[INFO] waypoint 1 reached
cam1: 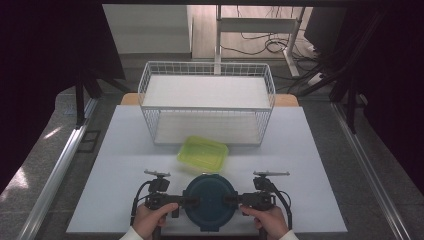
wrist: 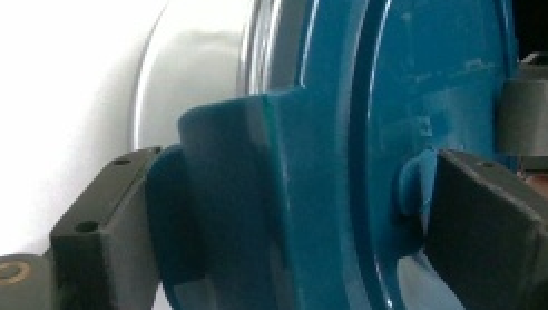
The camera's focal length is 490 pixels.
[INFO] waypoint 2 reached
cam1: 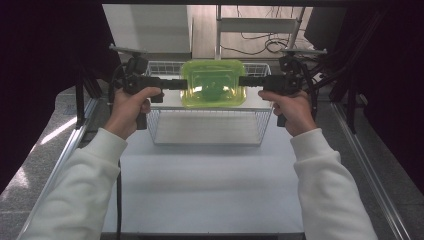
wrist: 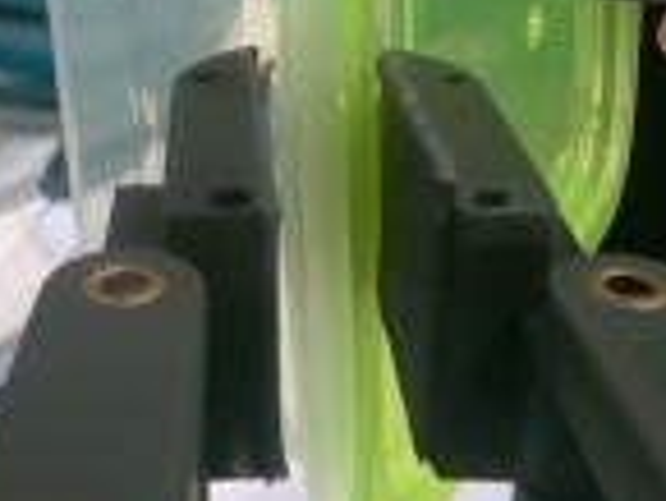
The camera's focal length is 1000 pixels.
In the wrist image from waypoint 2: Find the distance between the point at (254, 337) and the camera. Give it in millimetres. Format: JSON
{"result_mm": 85}
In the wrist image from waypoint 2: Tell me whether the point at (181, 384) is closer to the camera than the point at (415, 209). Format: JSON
{"result": true}
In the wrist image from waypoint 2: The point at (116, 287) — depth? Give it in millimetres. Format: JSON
{"result_mm": 76}
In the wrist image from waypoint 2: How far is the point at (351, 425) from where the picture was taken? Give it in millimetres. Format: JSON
{"result_mm": 118}
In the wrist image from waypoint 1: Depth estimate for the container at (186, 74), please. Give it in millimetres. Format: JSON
{"result_mm": 140}
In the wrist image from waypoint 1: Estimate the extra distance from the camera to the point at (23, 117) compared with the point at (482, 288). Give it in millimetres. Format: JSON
{"result_mm": 37}
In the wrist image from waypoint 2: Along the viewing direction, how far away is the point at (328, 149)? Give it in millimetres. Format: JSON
{"result_mm": 103}
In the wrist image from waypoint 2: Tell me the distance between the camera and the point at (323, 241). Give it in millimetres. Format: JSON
{"result_mm": 106}
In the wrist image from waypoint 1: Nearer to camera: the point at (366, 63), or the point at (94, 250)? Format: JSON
{"result": "point at (94, 250)"}
